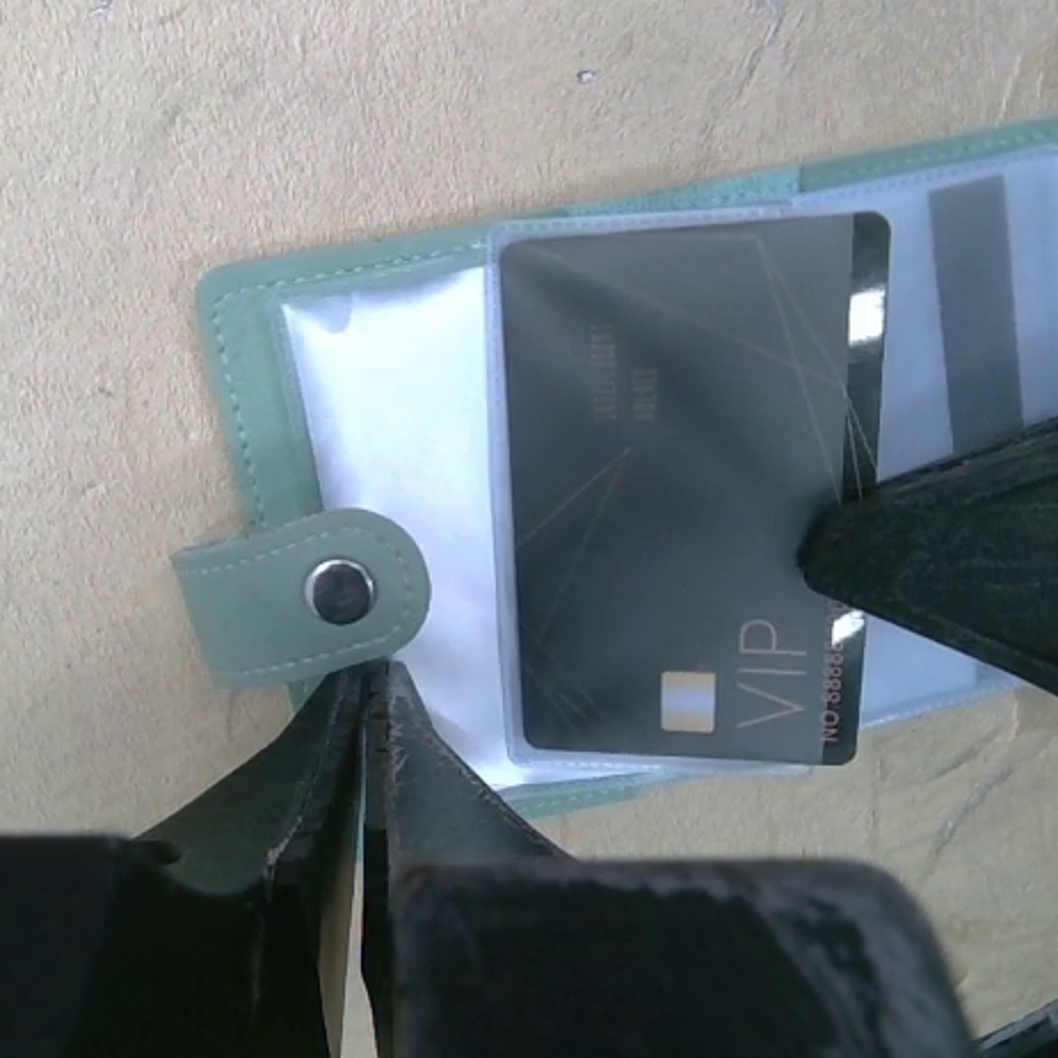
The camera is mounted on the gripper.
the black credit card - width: 5.3 centimetres
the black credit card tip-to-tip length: 8.5 centimetres
